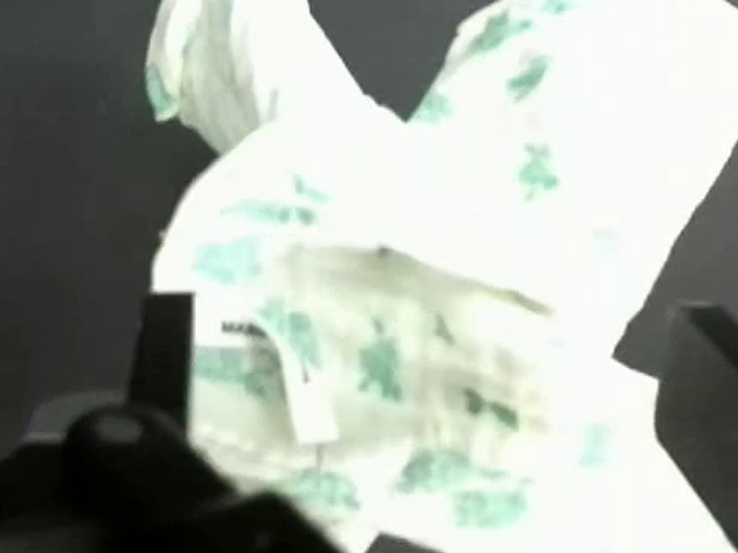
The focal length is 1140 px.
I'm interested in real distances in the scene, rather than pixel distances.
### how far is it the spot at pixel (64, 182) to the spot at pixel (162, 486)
~30.2 cm.

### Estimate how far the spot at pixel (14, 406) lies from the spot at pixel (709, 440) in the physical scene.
~31.6 cm.

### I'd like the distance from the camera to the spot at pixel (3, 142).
~38.3 cm.

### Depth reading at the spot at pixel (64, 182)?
~39.3 cm.

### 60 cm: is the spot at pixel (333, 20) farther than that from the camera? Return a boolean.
False

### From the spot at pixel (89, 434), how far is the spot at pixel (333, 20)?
~29.9 cm.

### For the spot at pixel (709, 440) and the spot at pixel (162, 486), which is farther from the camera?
The spot at pixel (709, 440).

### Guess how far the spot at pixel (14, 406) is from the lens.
~41.8 cm.

